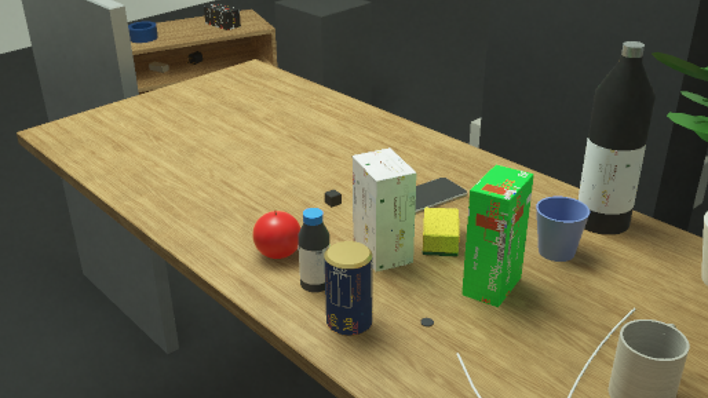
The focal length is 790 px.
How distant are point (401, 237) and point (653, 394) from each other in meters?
0.430

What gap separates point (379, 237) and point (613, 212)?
398 millimetres

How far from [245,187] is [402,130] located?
0.400 meters

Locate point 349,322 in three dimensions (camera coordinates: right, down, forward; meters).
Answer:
(-0.007, 0.172, 1.089)

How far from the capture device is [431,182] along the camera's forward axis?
1.481 m

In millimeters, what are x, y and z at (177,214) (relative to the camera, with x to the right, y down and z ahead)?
(-320, 28, 1404)

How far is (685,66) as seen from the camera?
3.501ft

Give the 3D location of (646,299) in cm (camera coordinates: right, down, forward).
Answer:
(42.8, 14.8, 117.9)

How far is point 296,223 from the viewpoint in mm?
1258

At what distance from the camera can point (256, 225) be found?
1253 millimetres

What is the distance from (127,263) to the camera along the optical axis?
2429 mm

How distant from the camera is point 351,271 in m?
1.047

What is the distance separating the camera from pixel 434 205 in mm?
1412

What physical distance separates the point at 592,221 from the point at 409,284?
13.55 inches

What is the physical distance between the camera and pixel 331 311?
109.4 cm

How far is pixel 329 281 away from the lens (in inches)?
42.09
